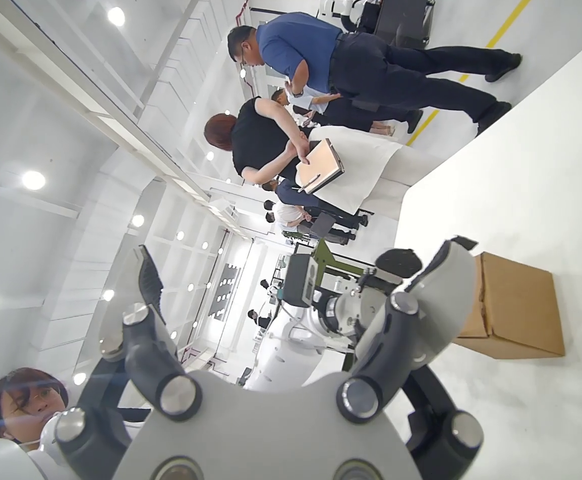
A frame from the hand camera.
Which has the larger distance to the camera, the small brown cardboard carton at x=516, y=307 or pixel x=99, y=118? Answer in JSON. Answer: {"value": "pixel x=99, y=118"}
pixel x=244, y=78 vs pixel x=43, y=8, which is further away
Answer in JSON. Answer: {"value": "pixel x=244, y=78"}
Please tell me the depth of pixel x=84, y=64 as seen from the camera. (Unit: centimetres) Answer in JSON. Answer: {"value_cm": 314}
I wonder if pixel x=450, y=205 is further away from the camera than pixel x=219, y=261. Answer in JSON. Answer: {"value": false}
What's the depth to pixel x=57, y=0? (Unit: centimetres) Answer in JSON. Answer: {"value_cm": 257}
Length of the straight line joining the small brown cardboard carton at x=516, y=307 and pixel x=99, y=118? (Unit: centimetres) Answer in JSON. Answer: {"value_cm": 504}
